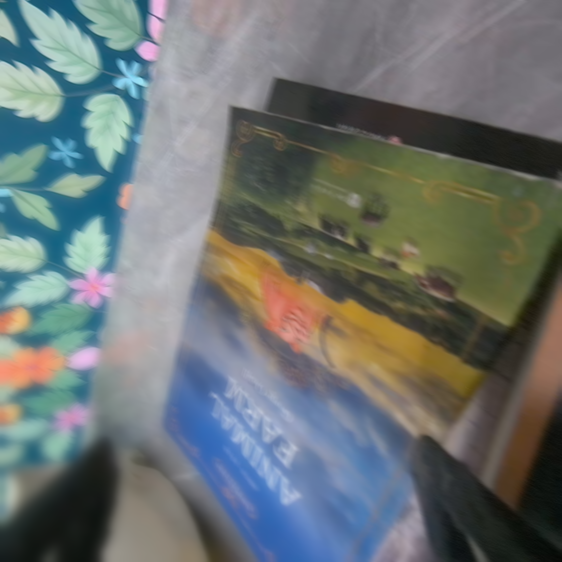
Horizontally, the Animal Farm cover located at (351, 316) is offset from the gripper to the right.
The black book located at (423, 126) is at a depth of 131mm.
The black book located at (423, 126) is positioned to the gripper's right.
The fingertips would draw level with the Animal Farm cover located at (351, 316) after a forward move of 46mm.
